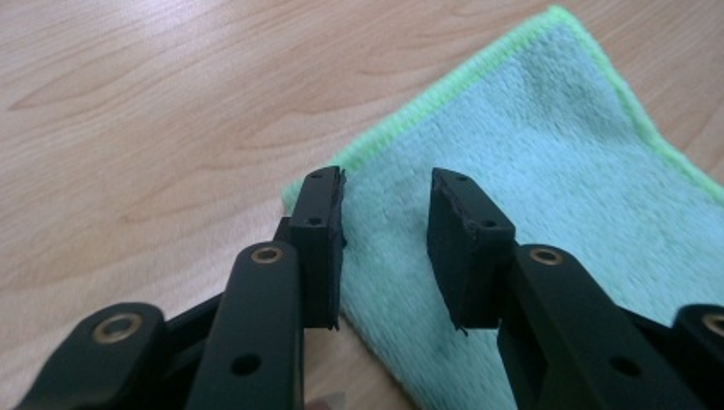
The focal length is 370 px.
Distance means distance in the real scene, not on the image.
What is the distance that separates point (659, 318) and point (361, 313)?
0.080 meters

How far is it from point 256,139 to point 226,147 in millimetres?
10

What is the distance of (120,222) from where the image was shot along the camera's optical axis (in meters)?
0.108

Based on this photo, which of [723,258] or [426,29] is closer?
[723,258]

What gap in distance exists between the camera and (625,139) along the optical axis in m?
0.121

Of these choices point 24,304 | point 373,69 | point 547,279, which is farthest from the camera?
point 373,69

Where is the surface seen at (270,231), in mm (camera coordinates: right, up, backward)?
(-28, -8, -112)

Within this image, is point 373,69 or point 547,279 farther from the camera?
point 373,69

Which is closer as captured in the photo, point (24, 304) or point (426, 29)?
point (24, 304)

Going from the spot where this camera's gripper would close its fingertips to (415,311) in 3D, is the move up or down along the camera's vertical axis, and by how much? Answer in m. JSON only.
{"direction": "down", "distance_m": 0.032}

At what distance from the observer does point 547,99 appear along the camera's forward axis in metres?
0.120

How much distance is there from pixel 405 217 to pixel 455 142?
0.030 metres

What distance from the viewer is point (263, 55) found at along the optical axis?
13.7 centimetres

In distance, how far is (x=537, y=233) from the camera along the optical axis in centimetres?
10.5

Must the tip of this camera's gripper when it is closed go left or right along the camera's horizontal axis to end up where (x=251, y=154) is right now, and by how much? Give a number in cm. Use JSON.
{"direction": "left", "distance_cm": 4.1}

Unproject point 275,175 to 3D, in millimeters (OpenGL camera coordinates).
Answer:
(-28, 10, -119)

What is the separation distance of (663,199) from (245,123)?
135mm

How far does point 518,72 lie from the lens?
0.397ft

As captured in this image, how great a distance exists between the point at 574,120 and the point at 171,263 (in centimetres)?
13.2

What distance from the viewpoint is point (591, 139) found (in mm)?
121

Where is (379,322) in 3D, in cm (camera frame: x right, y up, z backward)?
(0.4, -2.9, -9.3)

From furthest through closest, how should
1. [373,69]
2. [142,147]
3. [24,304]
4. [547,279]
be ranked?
[373,69], [142,147], [24,304], [547,279]

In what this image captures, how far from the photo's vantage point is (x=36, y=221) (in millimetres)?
106

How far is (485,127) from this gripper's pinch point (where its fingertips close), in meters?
0.042

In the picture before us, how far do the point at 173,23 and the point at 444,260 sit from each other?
132mm

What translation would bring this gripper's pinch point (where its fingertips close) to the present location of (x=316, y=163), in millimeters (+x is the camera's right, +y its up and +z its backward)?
(-20, 9, -15)

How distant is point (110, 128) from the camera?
0.119 metres
